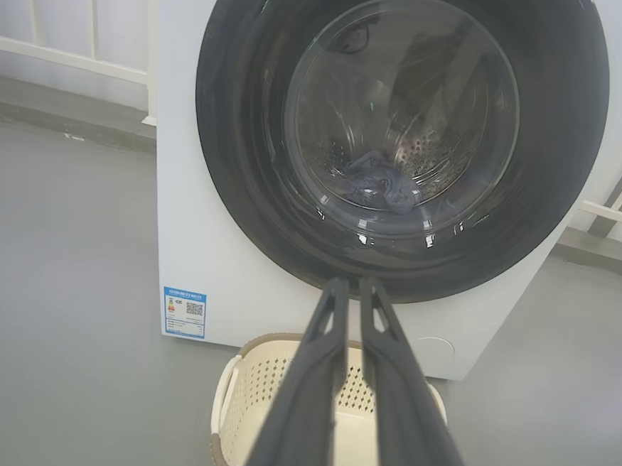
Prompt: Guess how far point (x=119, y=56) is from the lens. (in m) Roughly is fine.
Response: 1.24 m.

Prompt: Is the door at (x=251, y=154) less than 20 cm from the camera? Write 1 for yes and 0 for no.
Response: 0

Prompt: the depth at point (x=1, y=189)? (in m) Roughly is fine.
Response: 0.97 m.

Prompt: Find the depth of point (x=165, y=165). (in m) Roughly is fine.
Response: 0.50 m.

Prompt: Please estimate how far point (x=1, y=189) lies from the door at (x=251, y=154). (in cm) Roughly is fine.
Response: 87 cm.

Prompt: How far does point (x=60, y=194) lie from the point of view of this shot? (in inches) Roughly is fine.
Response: 39 in.

